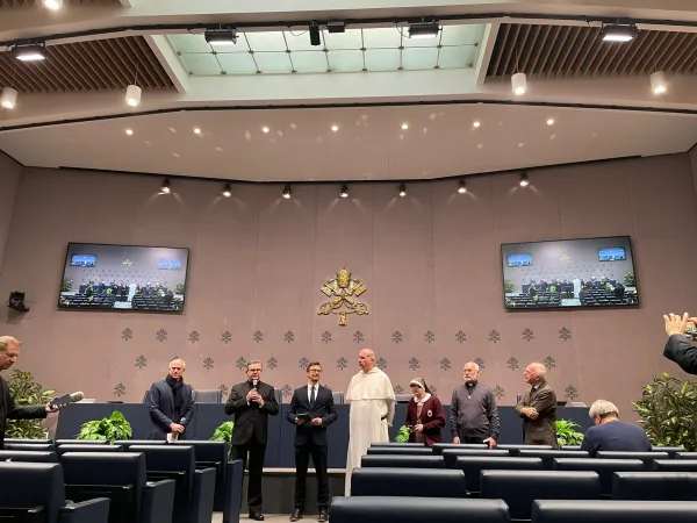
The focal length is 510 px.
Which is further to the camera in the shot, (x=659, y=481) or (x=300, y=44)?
(x=300, y=44)

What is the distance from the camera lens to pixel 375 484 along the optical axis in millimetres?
1788

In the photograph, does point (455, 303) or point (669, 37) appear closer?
point (669, 37)

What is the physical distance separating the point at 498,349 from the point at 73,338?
7522mm

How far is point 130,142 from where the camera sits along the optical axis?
871cm

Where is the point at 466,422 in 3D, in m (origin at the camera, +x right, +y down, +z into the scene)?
(1.16, 1.58, 4.96)

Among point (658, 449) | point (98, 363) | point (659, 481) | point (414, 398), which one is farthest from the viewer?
point (98, 363)

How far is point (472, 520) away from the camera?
123 centimetres

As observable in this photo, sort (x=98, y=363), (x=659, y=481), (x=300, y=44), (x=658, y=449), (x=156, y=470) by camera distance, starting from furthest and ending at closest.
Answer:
(x=98, y=363) → (x=300, y=44) → (x=658, y=449) → (x=156, y=470) → (x=659, y=481)

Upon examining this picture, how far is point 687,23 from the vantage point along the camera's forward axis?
5.51m

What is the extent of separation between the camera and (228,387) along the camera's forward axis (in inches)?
353

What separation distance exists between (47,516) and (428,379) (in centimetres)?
765

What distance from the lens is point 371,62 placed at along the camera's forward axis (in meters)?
7.19

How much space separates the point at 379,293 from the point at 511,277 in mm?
2418

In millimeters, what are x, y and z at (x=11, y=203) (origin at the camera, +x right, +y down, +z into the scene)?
(-6300, -1074, 9438)

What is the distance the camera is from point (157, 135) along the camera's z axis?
8445 millimetres

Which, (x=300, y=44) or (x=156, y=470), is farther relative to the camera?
(x=300, y=44)

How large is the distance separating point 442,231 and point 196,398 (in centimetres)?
531

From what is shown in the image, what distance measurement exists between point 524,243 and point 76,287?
8210 mm

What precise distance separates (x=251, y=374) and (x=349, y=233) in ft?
16.5

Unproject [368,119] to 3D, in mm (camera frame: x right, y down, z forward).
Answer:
(318, -2229, 7918)

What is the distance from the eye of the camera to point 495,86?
23.0 ft

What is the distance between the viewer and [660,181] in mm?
8781
